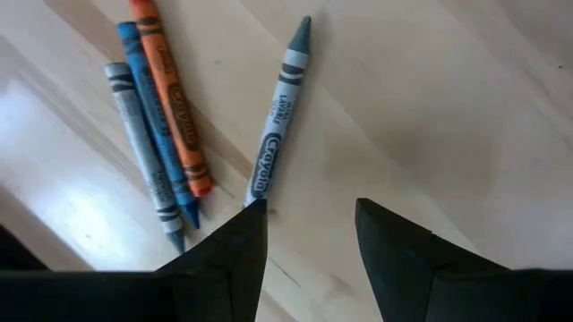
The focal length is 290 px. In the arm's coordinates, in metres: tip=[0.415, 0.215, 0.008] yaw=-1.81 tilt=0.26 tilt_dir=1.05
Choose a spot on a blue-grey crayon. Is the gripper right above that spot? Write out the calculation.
Blue-grey crayon: pixel (120, 77)
Going straight down, the gripper lands at: (321, 198)
Gap right in the image ~ -0.084 m
Gap up in the image ~ 0.050 m
Image right, in the arm's axes = (cos(yaw), sin(yaw)) = (cos(-1.81), sin(-1.81)) = (-0.237, -0.972)
Image up, in the arm's axes = (-sin(yaw), cos(yaw)) = (0.972, -0.237)
Move = gap right * image right + gap up * image up = -0.084 * (-0.237, -0.972) + 0.050 * (0.972, -0.237) = (0.069, 0.070) m
Target = tip + move = (0.415, 0.215) + (0.069, 0.070) = (0.484, 0.285) m
Length of the move = sqrt(0.069**2 + 0.070**2) = 0.098 m
Lined up (within 0.02 m)? 0.098 >= 0.02, so no
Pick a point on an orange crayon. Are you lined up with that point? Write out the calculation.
Orange crayon: pixel (172, 95)
Going straight down, the gripper lands at: (321, 198)
Gap right in the image ~ -0.061 m
Gap up in the image ~ 0.044 m
Image right, in the arm's axes = (cos(yaw), sin(yaw)) = (cos(-1.81), sin(-1.81)) = (-0.237, -0.972)
Image up, in the arm's axes = (-sin(yaw), cos(yaw)) = (0.972, -0.237)
Move = gap right * image right + gap up * image up = -0.061 * (-0.237, -0.972) + 0.044 * (0.972, -0.237) = (0.057, 0.049) m
Target = tip + move = (0.415, 0.215) + (0.057, 0.049) = (0.472, 0.264) m
Length of the move = sqrt(0.057**2 + 0.049**2) = 0.075 m
Lined up (within 0.02 m)? 0.075 >= 0.02, so no
